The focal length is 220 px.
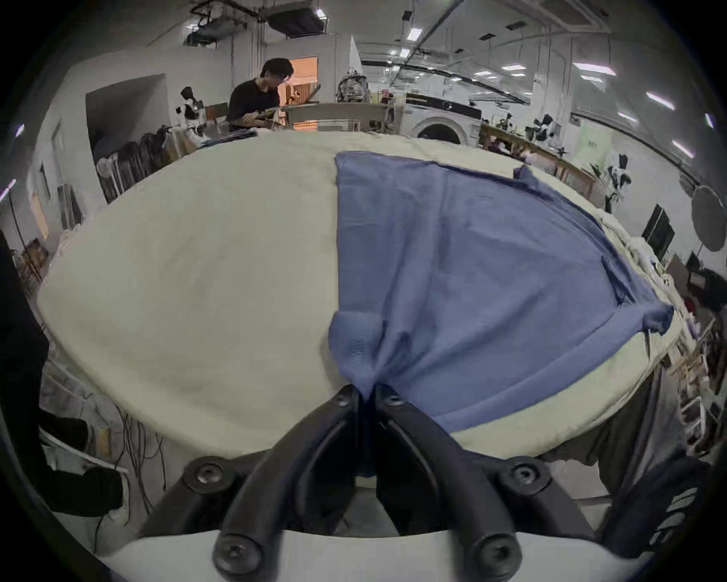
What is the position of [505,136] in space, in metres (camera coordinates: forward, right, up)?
(1.150, 1.106, 1.213)

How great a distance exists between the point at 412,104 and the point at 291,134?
3.226 feet

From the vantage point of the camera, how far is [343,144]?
0.496 meters

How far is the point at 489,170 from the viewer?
47.7 cm

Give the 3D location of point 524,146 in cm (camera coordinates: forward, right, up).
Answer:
(116.4, 131.1, 118.7)

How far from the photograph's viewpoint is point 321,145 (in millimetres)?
480

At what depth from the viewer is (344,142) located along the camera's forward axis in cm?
51.9

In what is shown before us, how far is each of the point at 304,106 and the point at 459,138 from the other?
1165mm

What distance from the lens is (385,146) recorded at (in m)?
0.501

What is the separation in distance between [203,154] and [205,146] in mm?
250

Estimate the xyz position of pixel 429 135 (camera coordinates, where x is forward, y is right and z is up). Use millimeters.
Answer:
(1269, 482, 1143)

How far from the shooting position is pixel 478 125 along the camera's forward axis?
44.38 inches

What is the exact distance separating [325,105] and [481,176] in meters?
1.434

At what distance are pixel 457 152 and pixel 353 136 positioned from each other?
0.375 metres

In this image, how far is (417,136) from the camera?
1275 mm

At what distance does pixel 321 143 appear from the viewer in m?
0.501

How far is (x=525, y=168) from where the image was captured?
391mm

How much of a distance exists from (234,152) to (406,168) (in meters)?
0.498
